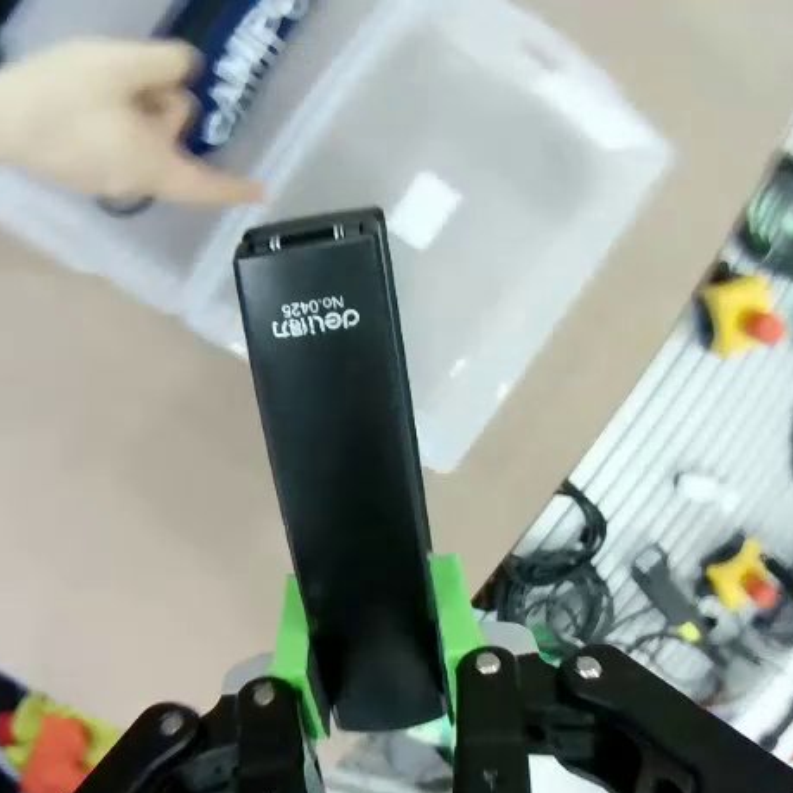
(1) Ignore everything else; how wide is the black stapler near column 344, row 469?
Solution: about 1.1 inches
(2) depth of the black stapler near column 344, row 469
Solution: about 4.6 inches
